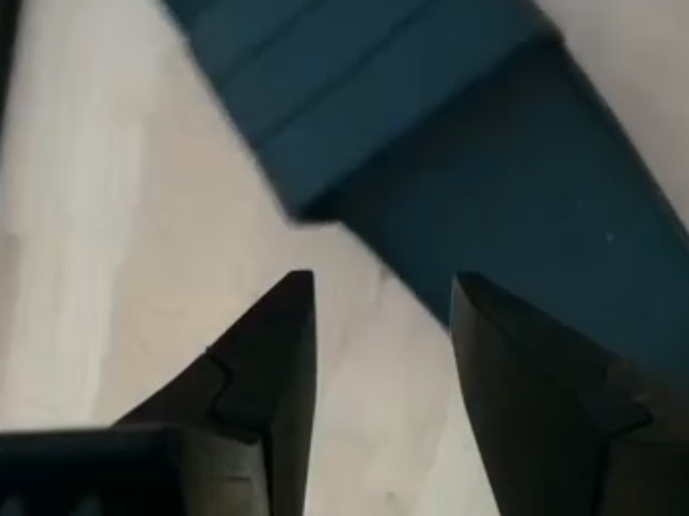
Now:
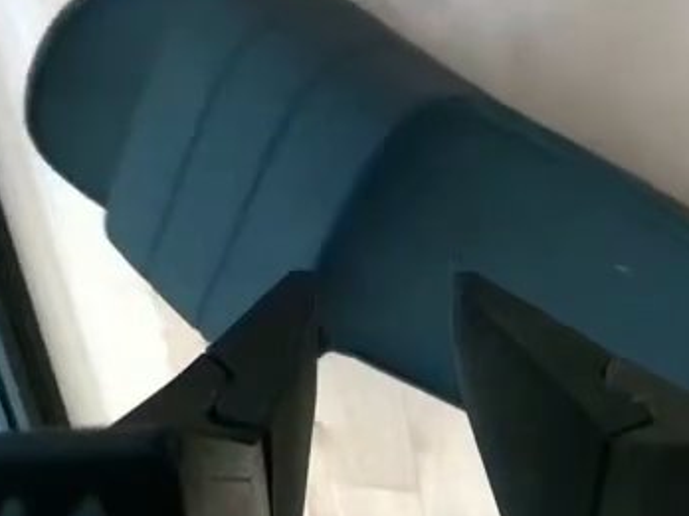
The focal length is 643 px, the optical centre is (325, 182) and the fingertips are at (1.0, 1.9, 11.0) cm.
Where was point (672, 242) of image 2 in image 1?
[657, 226]
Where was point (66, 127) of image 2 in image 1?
out of view
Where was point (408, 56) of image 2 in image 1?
[520, 6]
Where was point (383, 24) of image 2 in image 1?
out of view
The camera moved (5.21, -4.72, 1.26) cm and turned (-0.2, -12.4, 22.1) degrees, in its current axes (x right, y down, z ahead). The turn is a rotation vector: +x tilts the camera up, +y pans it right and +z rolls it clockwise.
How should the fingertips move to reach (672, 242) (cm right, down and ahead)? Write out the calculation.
In image 1: (657, 226)
Lens distortion: small
With the camera's turn undone = (657, 226) rotated by (0.2, 12.4, -22.1) degrees = (846, 53)
Parallax in y = 53 − 242 = -189 px
Pixels from centre = 53 − 182 = -129 px
Depth = (focal length × move down − pixels from centre × move ahead) ÷ parallax = (643 × (-4.72) − (-129) × 1.26) ÷ (-189) = (-3034.96 − (-162.54)) ÷ (-189) = -2872.42 ÷ (-189) = 15.2 cm
Right of the camera = (x − centre x) × depth ÷ focal length = (672 − 325) × 15.2 ÷ 643 = 8.2 cm
Down from the camera = (y − centre y) × depth ÷ focal length = (242 − 182) × 15.2 ÷ 643 = 1.4 cm
From the fingertips = (right, down, depth) − fingertips = (8.2, 1.4, 15.2) − (1.0, 1.9, 11.0) = (7.2, -0.5, 4.2) cm
If I closed now, would that point be between the fingertips? no
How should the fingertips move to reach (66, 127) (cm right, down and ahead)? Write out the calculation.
In image 1: out of view, so can't triangulate
Estimated depth ≈ 20.3 cm
Right of the camera = (x − centre x) × depth ÷ focal length = (66 − 325) × 20.3 ÷ 643 = -8.2 cm
Down from the camera = (y − centre y) × depth ÷ focal length = (127 − 182) × 20.3 ÷ 643 = -1.7 cm
From the fingertips = (right, down, depth) − fingertips = (-8.2, -1.7, 20.3) − (1.0, 1.9, 11.0) = (-9.2, -3.6, 9.3) cm
If I closed now, would that point be between the fingertips? no
